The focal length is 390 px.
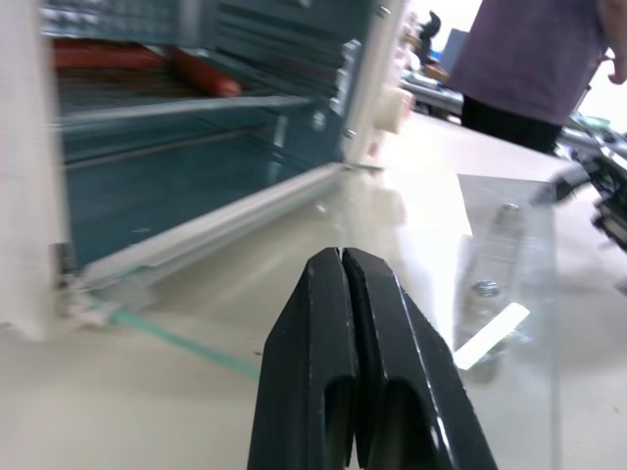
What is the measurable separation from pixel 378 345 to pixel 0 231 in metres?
0.139

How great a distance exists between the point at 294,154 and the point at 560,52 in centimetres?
91.9

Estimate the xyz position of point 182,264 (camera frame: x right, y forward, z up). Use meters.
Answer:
(-0.058, 0.173, -0.013)

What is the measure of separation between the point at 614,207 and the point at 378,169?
203mm

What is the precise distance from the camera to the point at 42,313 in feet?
0.483

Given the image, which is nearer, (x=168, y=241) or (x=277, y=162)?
(x=168, y=241)

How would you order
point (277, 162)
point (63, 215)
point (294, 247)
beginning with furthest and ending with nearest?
point (277, 162) → point (294, 247) → point (63, 215)

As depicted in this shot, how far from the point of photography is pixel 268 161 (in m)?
0.356

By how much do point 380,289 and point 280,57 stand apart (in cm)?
33.1

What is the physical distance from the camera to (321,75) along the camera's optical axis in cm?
34.1

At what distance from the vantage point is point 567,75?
94.6cm

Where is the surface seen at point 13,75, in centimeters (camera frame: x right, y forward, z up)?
(-8.4, 10.6, 4.5)

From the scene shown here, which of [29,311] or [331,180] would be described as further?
[331,180]

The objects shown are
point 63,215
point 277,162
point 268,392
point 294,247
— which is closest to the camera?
point 268,392

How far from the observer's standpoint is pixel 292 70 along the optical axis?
351mm

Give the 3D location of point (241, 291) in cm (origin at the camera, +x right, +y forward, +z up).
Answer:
(-3.9, 21.1, -3.0)

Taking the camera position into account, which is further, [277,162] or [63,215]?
[277,162]

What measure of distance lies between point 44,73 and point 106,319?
0.312 feet

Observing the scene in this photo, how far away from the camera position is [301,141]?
0.369 metres

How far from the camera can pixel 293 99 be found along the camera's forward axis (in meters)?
0.352

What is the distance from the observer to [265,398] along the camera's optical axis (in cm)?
6.1

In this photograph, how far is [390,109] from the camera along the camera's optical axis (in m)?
0.356

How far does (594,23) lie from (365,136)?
3.127 ft
